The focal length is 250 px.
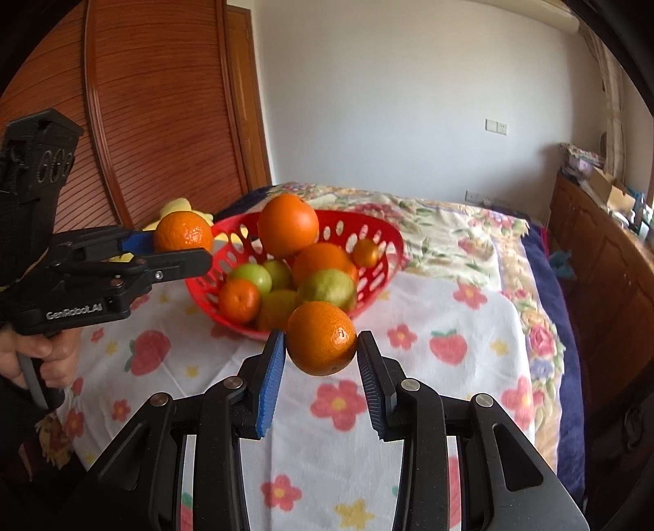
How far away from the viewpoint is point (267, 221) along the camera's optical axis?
308 mm

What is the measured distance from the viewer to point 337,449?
183 millimetres

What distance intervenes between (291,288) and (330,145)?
1.945m

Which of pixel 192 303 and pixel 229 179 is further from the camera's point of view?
pixel 229 179

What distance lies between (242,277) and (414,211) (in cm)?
101.1

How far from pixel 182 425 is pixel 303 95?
2.245 meters

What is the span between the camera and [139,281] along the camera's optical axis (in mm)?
107

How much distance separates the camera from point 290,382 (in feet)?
0.798

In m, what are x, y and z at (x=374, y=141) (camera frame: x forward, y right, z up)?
(1.765, 0.421, 1.017)

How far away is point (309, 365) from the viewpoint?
0.109 metres

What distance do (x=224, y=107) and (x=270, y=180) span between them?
137.7 cm

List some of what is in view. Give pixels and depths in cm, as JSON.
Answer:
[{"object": "tablecloth", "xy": [457, 311], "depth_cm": 29.8}, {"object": "red basket", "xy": [379, 229], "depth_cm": 30.5}]

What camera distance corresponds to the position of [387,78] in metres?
1.393

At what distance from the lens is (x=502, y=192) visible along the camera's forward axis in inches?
59.87

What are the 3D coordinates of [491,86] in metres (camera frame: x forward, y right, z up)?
(1.082, 1.190, 1.279)

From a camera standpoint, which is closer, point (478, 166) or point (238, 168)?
point (238, 168)

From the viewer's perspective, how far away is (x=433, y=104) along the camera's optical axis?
1.387m

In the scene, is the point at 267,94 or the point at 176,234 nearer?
the point at 176,234
